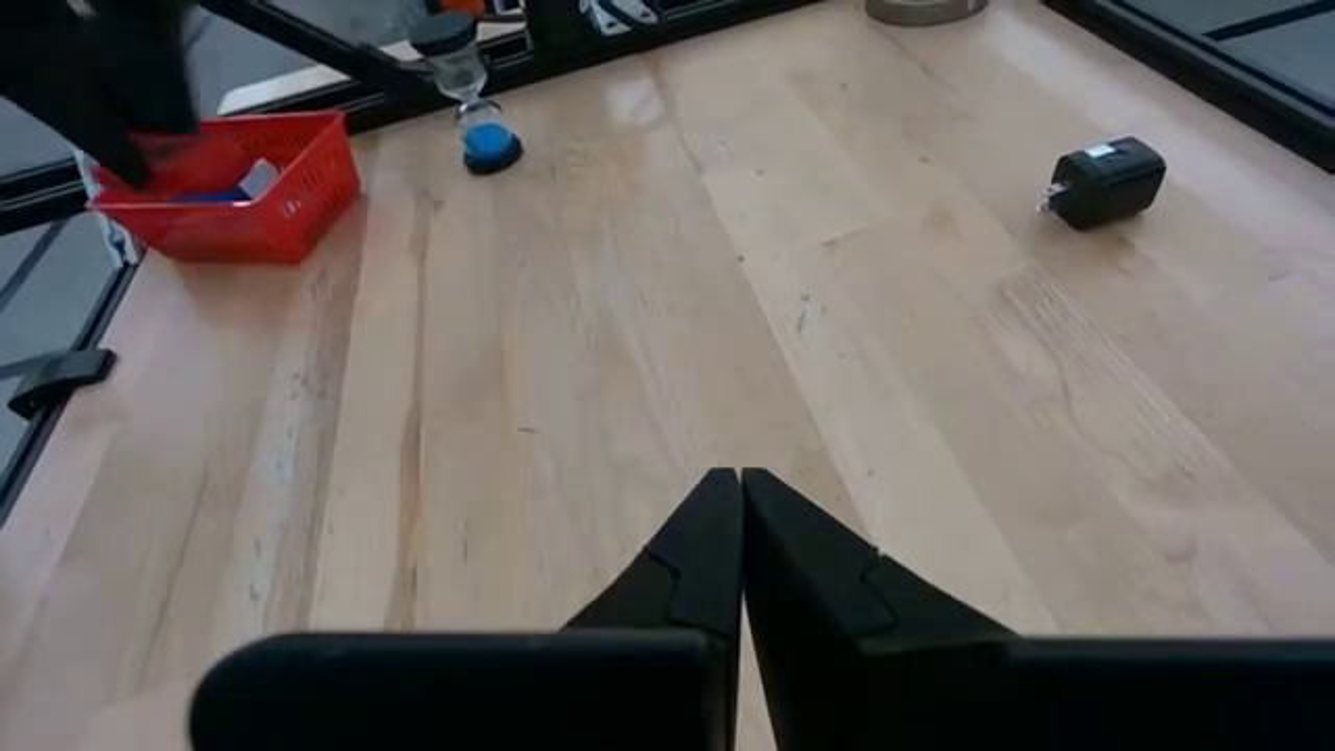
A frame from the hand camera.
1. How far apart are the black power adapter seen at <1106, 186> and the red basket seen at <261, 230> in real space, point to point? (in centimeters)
About 50.2 cm
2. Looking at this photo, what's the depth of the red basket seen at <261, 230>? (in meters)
About 0.449 m
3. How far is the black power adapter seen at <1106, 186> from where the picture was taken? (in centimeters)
About 33.2 cm
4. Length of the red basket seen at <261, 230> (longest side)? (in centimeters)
About 17.8 cm
